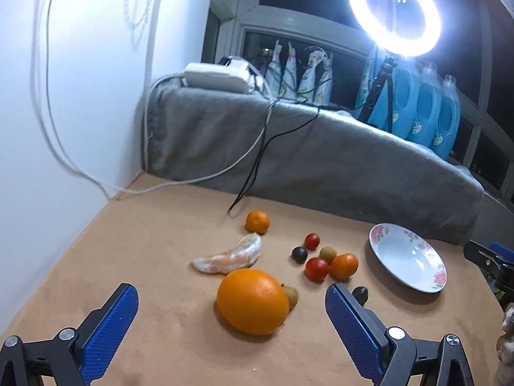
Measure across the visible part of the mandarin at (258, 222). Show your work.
True size ≈ 3.8 cm
Opposite edges: (245, 220), (269, 224)
Size in the image = √((269 - 245)² + (224 - 220)²) = 24 px
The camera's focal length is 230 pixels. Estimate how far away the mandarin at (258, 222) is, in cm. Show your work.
Distance = focal length × true size / size in the image = 230 × 3.8 / 24 = 36.4 cm
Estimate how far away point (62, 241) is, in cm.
25.0
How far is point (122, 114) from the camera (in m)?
0.328
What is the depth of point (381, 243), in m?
0.351
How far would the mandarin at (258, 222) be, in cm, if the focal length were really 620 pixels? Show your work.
Distance = focal length × true size / size in the image = 620 × 3.8 / 24 = 98.2 cm
